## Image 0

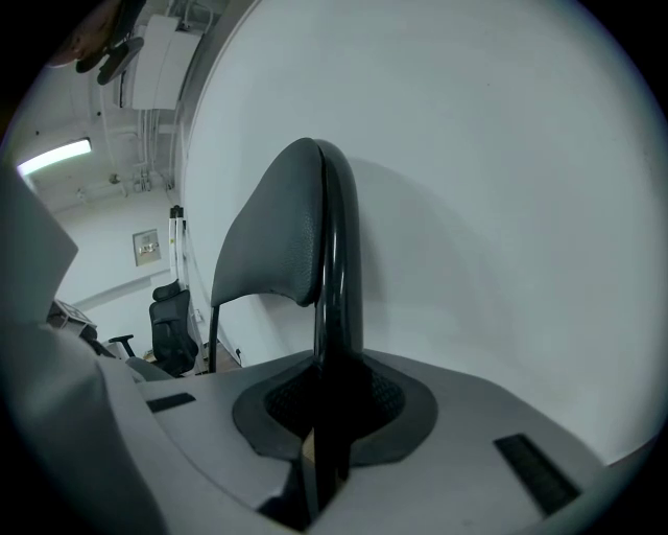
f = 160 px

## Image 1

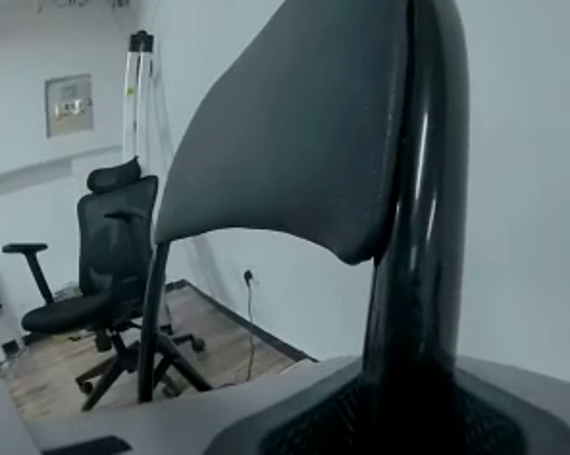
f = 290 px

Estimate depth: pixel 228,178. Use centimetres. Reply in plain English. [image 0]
Close to 39.2 cm.
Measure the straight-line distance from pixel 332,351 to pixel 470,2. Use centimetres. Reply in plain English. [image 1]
approx 95.8 cm
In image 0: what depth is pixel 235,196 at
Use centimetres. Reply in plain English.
Roughly 38.2 cm.
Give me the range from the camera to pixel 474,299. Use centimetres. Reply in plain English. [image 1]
It's roughly 43.0 cm from the lens.
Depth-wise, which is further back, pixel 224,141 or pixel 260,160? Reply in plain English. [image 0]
Probably pixel 224,141.
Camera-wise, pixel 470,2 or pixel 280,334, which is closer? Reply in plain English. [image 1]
Pixel 470,2.
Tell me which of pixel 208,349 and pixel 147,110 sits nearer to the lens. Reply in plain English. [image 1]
Closer: pixel 208,349
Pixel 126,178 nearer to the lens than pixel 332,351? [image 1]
no
